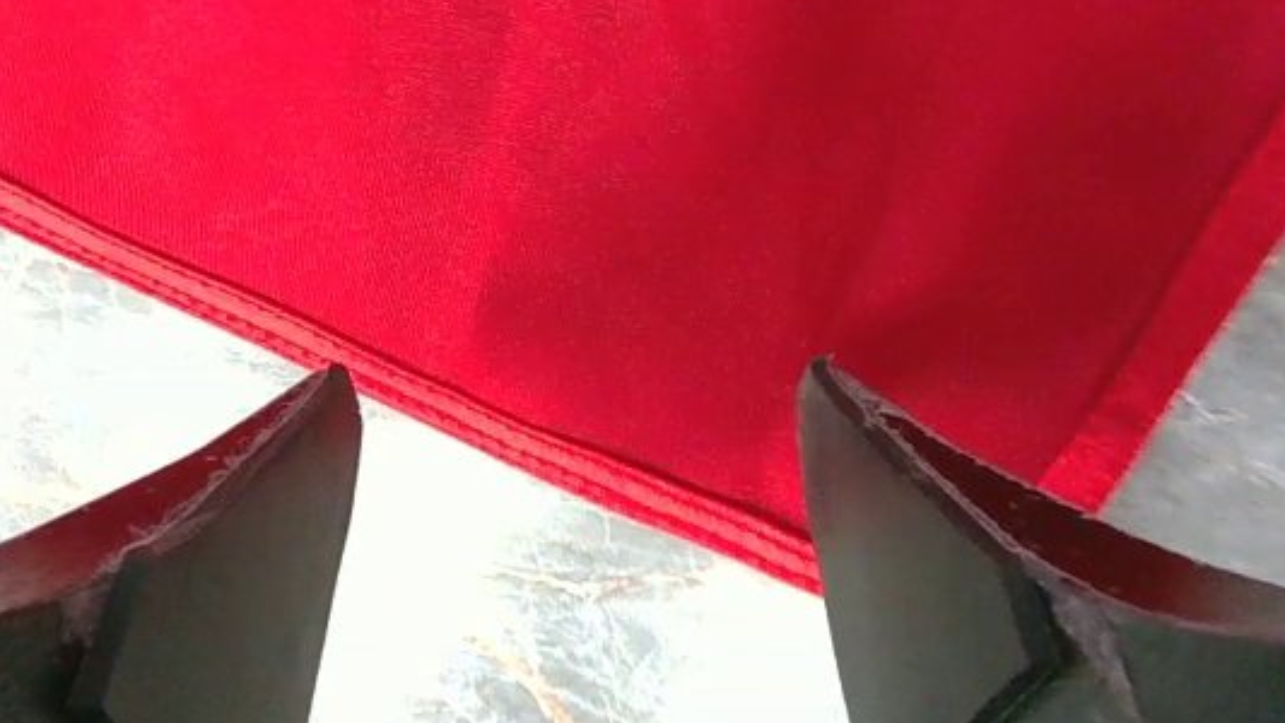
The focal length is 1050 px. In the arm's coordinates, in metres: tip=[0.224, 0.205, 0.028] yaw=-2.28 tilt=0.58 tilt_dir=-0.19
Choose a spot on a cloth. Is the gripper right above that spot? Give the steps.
Cloth: pixel (603, 51)
Spot straight below the gripper: (616, 333)
Offset right in the picture ≈ -0.002 m
Offset up in the picture ≈ 0.045 m
Picture right, in the arm's axes = (cos(yaw), sin(yaw)) = (cos(-2.28), sin(-2.28)) = (-0.651, -0.759)
Picture up, in the arm's axes = (-sin(yaw), cos(yaw)) = (0.759, -0.651)
Move = offset right × picture right + offset up × picture up = -0.002 × (-0.651, -0.759) + 0.045 × (0.759, -0.651) = (0.035, -0.028) m
New position = tip + move = (0.224, 0.205) + (0.035, -0.028) = (0.259, 0.177) m
Length of the move = √(0.035² + (-0.028)²) = 0.045 m
Lined up (within 0.02 m)? 0.045 ≥ 0.02, so no
